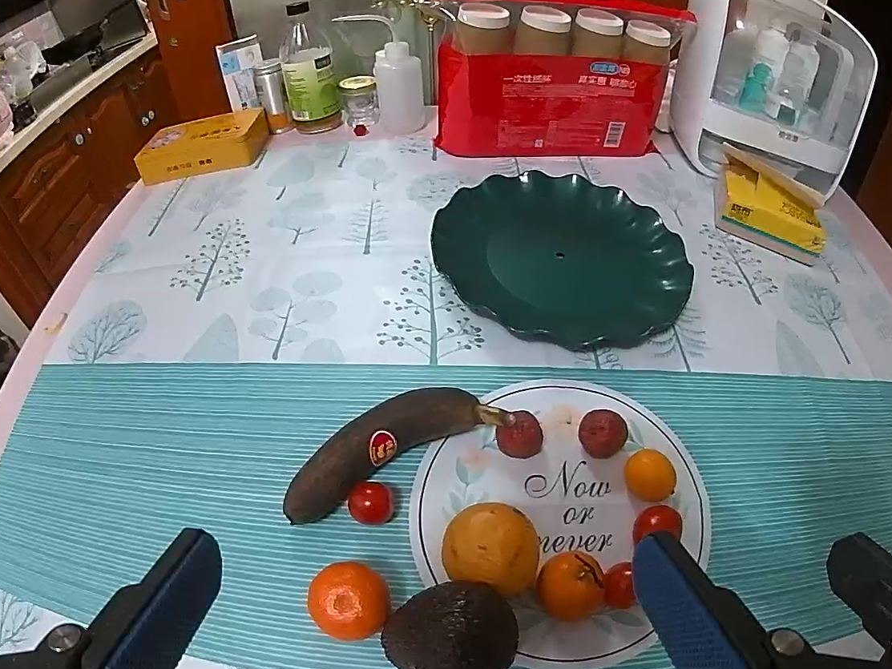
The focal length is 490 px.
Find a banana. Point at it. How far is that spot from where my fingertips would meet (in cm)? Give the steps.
Where the fingertips would meet: at (420, 523), depth ≈ 13.1 cm
Banana: at (425, 413), depth ≈ 31.3 cm
Ahead = object depth - fingertip depth = 31.3 - 13.1 = 18.2 cm
Right of the fingertips ≈ 0.3 cm
Down from the fingertips ≈ -2.3 cm
Distance = √(ahead² + right² + down²) = √(18.2² + 0.3² + (-2.3)²) = 18.3 cm
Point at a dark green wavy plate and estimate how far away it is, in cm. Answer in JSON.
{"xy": [573, 265], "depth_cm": 42.0}
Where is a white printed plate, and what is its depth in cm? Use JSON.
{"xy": [577, 501], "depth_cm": 30.4}
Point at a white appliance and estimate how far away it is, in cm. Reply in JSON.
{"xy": [751, 85], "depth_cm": 46.4}
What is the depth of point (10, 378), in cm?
39.5
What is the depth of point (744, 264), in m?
0.430
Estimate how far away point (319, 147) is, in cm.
59.5
